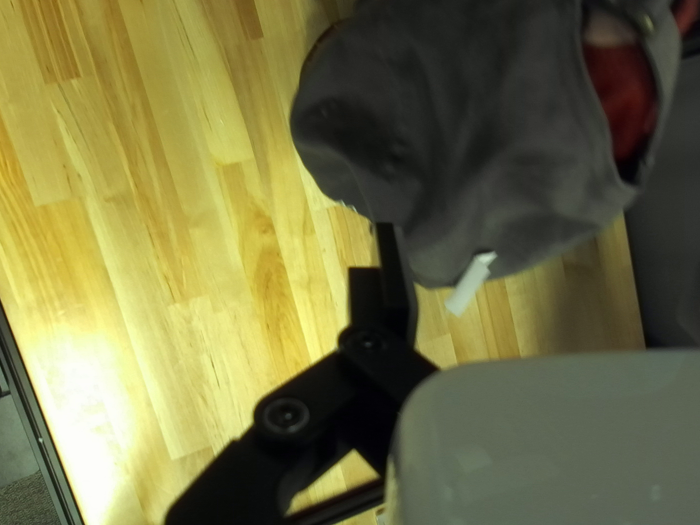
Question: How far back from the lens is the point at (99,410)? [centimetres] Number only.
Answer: 52.2

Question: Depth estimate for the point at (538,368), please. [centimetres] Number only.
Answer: 7.7

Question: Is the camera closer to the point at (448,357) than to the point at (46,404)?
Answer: no

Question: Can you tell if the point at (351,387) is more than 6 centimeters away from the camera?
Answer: yes

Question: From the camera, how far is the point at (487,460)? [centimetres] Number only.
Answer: 6.6

